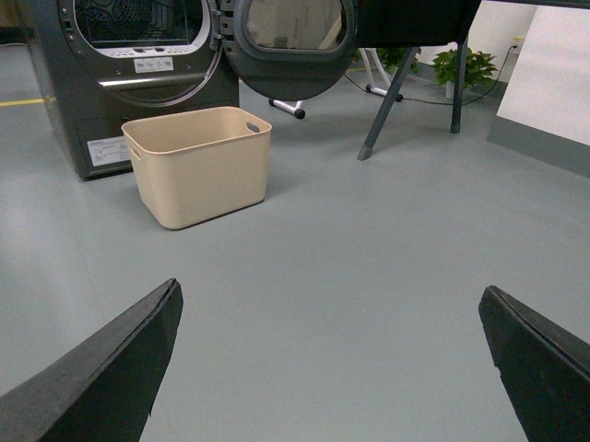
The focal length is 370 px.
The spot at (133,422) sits 0.08 m from the camera.
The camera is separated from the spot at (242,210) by 1.16 m.
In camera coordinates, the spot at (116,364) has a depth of 0.07 m.
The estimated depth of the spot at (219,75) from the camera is 1.24 m.
